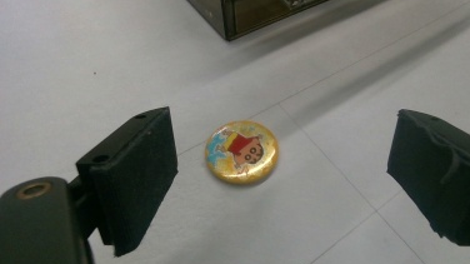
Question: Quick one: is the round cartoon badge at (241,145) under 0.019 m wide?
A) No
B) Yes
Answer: A

